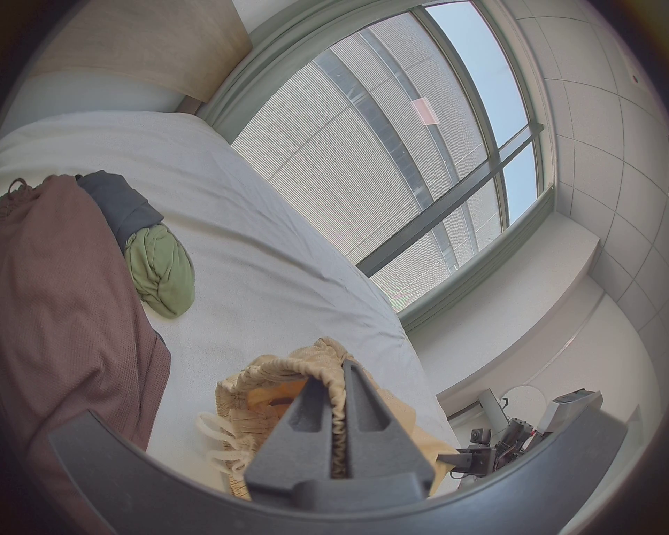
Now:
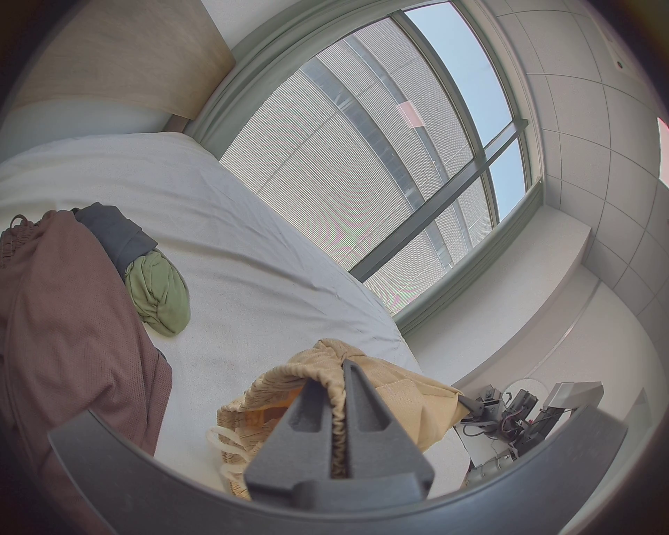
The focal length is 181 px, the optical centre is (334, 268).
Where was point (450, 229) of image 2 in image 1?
[457, 231]
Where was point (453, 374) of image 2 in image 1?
[453, 377]
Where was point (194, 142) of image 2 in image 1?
[206, 125]
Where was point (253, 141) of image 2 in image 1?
[265, 129]
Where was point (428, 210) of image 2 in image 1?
[436, 210]
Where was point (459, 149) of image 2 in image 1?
[471, 150]
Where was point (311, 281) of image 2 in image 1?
[319, 272]
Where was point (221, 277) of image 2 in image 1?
[229, 259]
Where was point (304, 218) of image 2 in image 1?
[312, 211]
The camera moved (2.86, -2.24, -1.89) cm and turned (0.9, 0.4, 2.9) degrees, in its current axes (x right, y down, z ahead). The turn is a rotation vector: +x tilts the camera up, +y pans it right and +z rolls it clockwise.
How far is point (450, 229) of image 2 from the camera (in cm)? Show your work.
Match in image 1: (457, 231)
Lens distortion: too large to triangulate
Depth by eye ≈ 155.2 cm
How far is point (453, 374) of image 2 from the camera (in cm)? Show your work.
Match in image 1: (453, 377)
Lens distortion: too large to triangulate
Depth by eye ≈ 148.4 cm
